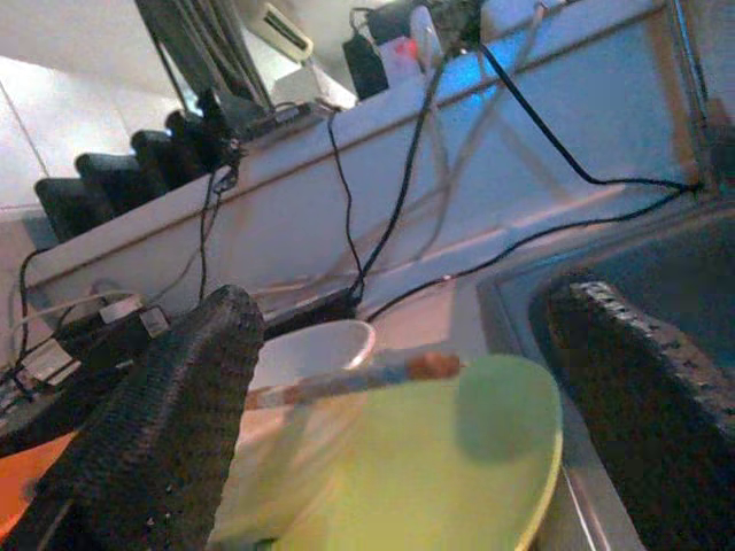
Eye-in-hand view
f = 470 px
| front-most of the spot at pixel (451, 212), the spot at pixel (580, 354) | spot at pixel (580, 354) |
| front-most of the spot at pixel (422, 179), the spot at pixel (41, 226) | spot at pixel (422, 179) |
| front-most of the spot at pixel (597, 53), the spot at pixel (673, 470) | spot at pixel (673, 470) |
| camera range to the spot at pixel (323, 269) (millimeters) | 597 |
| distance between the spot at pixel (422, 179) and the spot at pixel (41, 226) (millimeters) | 649 |
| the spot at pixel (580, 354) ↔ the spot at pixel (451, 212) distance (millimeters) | 482 |
